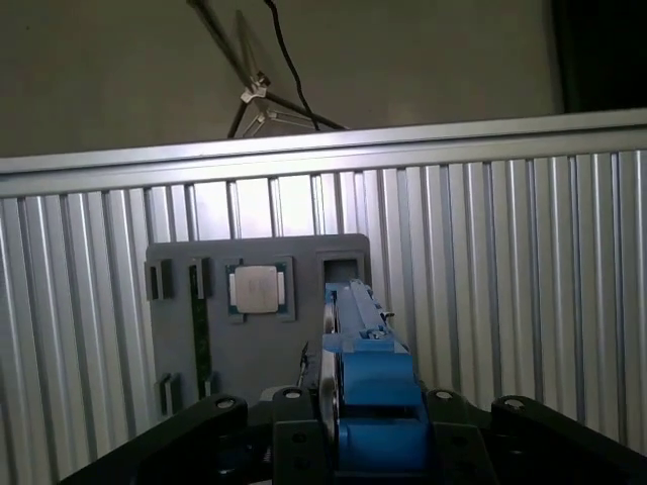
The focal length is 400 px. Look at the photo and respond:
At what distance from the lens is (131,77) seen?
1.15 m

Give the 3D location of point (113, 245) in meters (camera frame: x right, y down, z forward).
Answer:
(-0.201, 0.000, 0.374)

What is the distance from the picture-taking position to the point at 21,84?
1160 millimetres

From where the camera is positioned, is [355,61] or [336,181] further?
[355,61]

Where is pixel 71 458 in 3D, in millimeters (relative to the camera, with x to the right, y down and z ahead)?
(-249, 209, 384)

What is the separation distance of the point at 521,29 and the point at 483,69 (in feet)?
0.52

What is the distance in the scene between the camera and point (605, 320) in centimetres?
37.5

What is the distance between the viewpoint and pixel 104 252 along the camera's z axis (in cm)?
37.2

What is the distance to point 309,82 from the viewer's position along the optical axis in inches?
44.46

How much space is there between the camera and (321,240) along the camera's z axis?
36.3 centimetres

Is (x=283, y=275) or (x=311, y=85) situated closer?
(x=283, y=275)

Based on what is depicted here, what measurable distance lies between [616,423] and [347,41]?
3.566 feet

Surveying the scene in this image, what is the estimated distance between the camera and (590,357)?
0.38 meters

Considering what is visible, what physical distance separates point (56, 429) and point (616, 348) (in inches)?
21.62

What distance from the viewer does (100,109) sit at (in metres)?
1.16

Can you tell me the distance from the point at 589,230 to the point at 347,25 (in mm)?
995

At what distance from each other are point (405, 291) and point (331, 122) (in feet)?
2.71

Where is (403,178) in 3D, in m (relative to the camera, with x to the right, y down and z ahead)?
(0.073, -0.062, 0.371)

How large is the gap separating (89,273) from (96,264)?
0.44 inches

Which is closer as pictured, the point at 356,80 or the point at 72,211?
the point at 72,211

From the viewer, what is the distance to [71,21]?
114.6 centimetres
